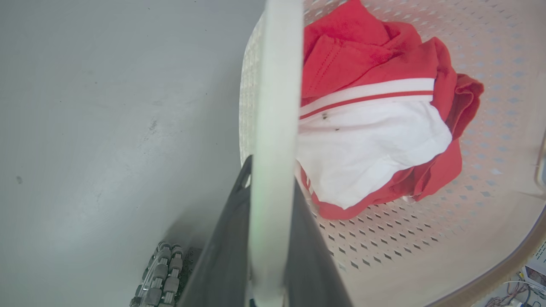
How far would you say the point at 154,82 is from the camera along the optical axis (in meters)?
0.38

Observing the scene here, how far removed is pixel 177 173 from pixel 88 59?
0.25 m

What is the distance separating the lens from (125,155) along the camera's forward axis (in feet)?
1.25

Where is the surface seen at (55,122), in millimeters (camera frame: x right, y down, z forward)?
(-379, -44, 346)

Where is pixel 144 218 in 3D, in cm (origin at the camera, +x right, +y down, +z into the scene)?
(-25.5, 14.2, 41.1)

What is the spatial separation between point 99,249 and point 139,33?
0.42 m

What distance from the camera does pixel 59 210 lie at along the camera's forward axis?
36.2 centimetres

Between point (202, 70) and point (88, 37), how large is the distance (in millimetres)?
196

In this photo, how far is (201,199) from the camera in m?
0.43

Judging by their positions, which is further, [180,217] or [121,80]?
[180,217]

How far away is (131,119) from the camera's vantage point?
1.224 ft

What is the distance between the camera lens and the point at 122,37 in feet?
1.17

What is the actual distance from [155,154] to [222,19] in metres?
0.28

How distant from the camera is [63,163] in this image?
355mm

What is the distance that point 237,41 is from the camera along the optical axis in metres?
0.40

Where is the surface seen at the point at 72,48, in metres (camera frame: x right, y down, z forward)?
(-0.344, -0.170, 0.340)

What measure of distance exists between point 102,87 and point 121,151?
0.12 metres

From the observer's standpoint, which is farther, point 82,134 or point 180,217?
point 180,217

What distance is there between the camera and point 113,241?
399mm

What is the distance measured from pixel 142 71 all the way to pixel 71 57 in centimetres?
11.7
